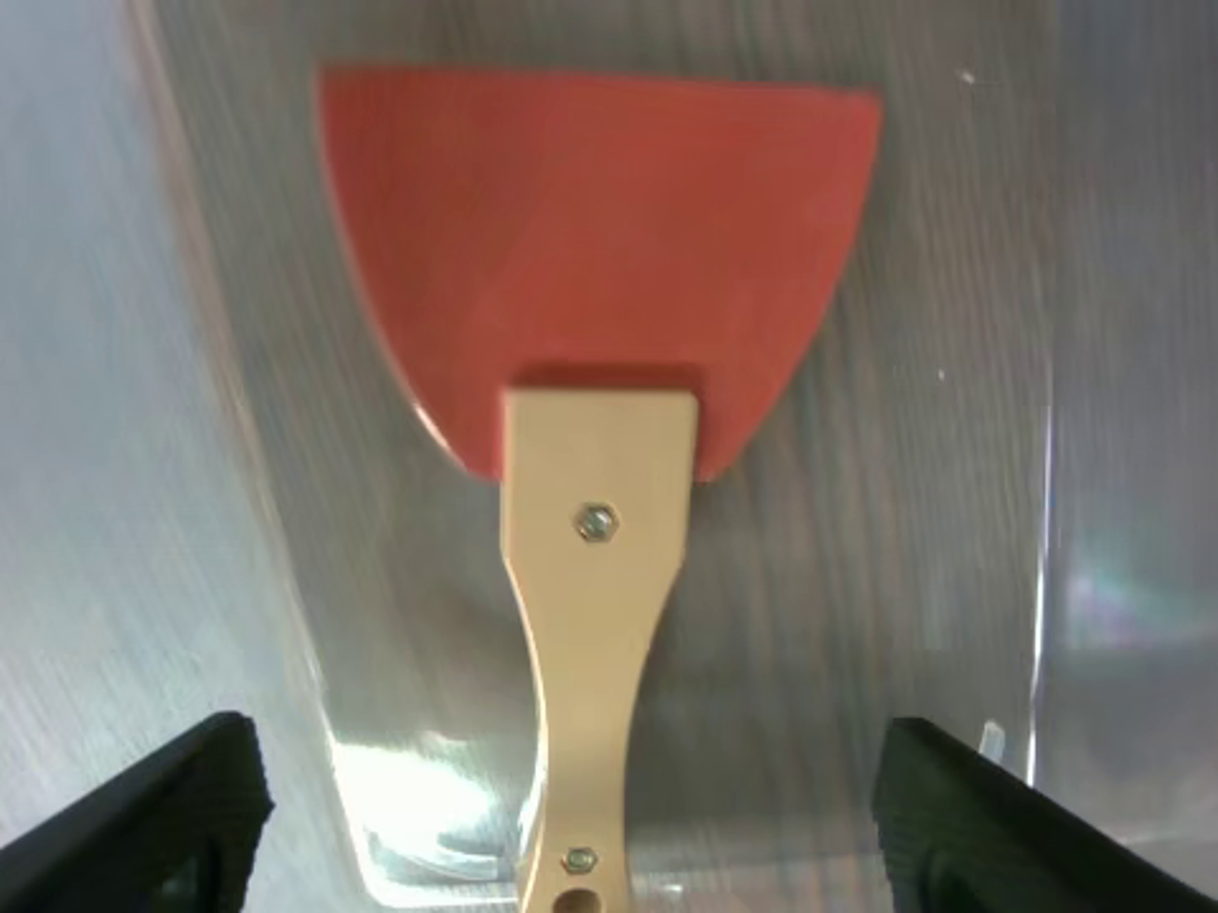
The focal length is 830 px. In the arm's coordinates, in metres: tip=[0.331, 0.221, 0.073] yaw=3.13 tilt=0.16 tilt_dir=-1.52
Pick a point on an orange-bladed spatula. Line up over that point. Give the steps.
Orange-bladed spatula: at (549, 242)
Spot straight below the gripper: (566, 515)
Gap right in the picture ≈ -0.004 m
Gap up in the picture ≈ 0.057 m
Picture right, in the arm's axes = (cos(yaw), sin(yaw)) = (cos(3.13), sin(3.13)) = (-1.000, 0.012)
Picture up, in the arm's axes = (-sin(yaw), cos(yaw)) = (-0.012, -1.000)
Move = gap right * picture right + gap up * picture up = -0.004 * (-1.000, 0.012) + 0.057 * (-0.012, -1.000) = (0.003, -0.057) m
New position = tip + move = (0.331, 0.221) + (0.003, -0.057) = (0.334, 0.164) m
Length of the move = sqrt(0.003^2 + (-0.057)^2) = 0.057 m
Lined up before moving (within 0.02 m)? 0.057 >= 0.02, so no
